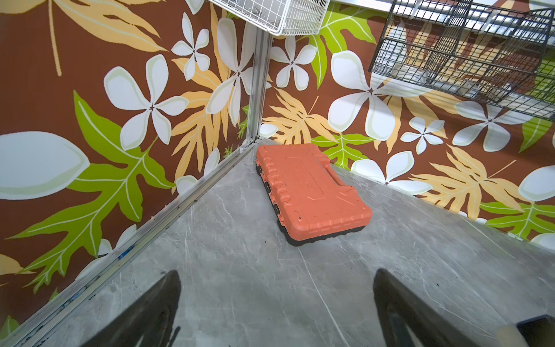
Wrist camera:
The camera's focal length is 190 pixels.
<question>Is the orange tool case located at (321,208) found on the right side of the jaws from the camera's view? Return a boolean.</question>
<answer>true</answer>
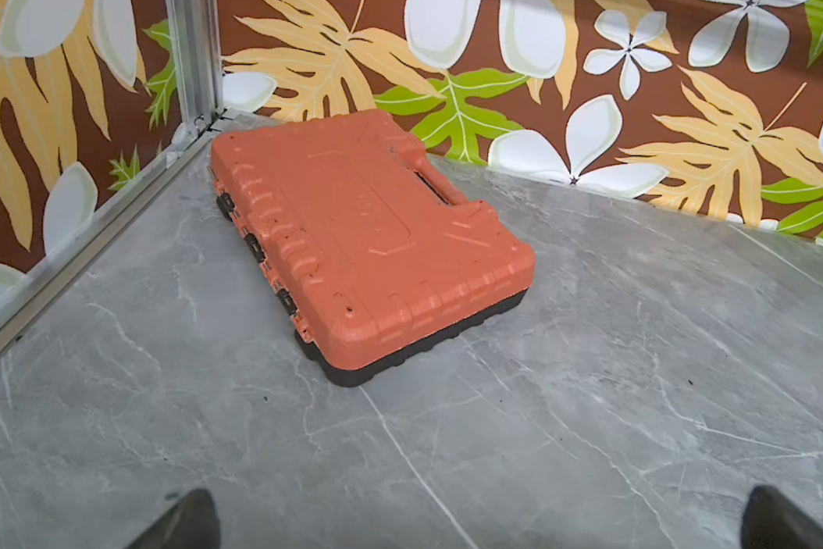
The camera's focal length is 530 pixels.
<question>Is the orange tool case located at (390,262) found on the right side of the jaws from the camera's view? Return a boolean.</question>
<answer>false</answer>
